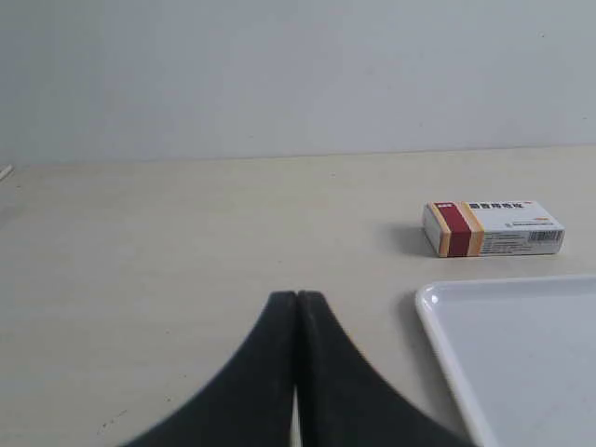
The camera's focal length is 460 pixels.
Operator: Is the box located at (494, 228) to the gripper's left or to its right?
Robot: right
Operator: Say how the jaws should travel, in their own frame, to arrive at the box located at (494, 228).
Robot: right: 7.8 in; down: 4.6 in; forward: 12.9 in
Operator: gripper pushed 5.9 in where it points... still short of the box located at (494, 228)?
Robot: yes
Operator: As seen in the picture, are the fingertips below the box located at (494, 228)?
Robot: yes
